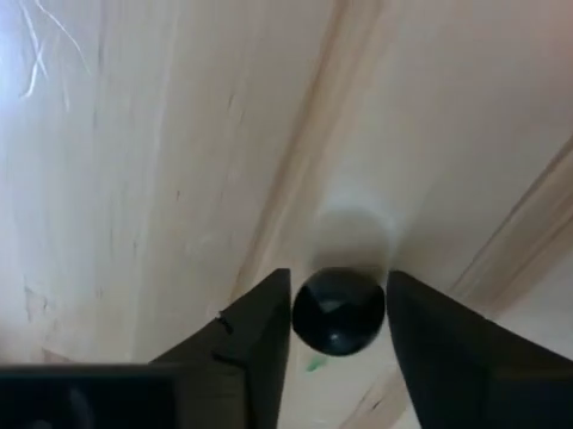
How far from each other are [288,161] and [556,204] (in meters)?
0.065

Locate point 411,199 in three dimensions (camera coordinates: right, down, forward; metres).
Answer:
(0.031, -0.004, 0.096)

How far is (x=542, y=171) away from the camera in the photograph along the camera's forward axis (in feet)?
0.278

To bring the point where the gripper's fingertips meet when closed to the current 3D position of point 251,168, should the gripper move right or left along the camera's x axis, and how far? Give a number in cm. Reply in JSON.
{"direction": "left", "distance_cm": 2.4}

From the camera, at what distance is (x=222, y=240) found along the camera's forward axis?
117 mm

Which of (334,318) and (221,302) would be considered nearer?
(334,318)

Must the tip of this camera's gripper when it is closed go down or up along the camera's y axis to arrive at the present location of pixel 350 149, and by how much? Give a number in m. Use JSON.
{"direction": "up", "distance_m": 0.036}

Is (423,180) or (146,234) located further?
(146,234)

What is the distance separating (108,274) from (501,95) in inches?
5.11

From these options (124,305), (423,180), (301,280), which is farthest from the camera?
(124,305)

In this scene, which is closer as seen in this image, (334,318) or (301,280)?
(334,318)

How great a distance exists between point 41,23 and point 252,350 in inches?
3.57

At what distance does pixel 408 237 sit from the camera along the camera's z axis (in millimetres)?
102

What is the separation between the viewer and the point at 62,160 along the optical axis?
0.374ft

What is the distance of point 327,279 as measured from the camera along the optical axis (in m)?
0.101

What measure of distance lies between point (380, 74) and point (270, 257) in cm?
6.0

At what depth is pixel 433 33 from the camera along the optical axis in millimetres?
76

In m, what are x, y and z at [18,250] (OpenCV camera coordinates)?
(-0.094, 0.013, 0.139)

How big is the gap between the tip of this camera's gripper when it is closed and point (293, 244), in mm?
18

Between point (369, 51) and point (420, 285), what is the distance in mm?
55

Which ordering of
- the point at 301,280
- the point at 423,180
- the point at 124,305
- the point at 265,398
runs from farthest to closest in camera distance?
the point at 124,305, the point at 301,280, the point at 423,180, the point at 265,398

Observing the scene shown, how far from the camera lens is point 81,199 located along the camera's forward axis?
12.0 cm

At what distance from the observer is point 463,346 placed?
64 mm

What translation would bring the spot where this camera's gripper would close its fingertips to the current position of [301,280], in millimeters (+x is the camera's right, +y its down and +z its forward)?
(-11, 0, 9)

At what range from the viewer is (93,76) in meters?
0.098

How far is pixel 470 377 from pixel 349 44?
68 mm

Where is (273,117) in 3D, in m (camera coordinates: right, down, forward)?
(-0.003, -0.023, 0.093)
